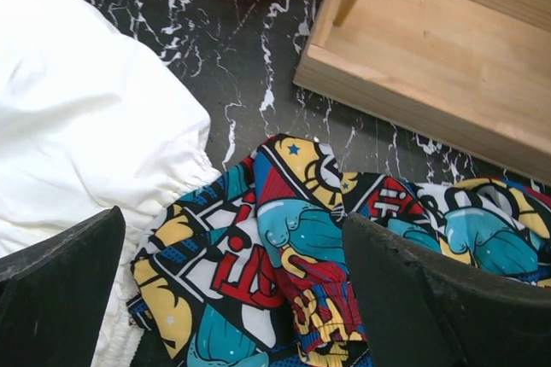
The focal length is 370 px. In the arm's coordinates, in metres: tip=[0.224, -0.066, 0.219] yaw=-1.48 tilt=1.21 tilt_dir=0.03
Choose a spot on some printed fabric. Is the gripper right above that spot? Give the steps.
Printed fabric: pixel (246, 300)
Spot straight below the gripper: (205, 258)
Error right in the image ≈ 0.034 m
Error up in the image ≈ -0.031 m
Image right, in the arm's axes = (cos(yaw), sin(yaw)) = (cos(-1.48), sin(-1.48)) = (0.091, -0.996)
Image up, in the arm's axes = (-sin(yaw), cos(yaw)) = (0.996, 0.091)
Move = error right · image right + error up · image up = 0.034 · (0.091, -0.996) + (-0.031) · (0.996, 0.091) = (-0.028, -0.037) m
Goal = tip + move = (0.224, -0.066) + (-0.028, -0.037) = (0.196, -0.103) m
Distance to move = √((-0.028)² + (-0.037)²) = 0.046 m
Lined up (within 0.02 m)? 0.046 ≥ 0.02, so no
